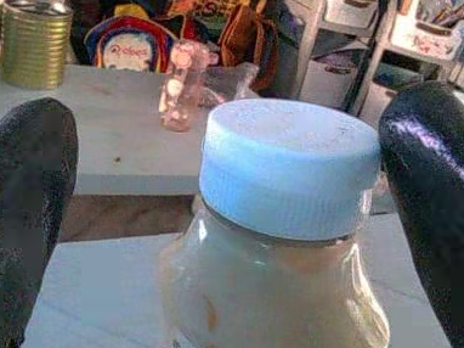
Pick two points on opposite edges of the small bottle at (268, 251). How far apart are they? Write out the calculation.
Real size ≈ 4.1 cm
Opposite edges: (164, 251), (360, 251)
Apparent size = 360 − 164 = 196 px
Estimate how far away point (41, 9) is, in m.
1.06
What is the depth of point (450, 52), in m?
1.48
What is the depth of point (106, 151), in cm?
89.3
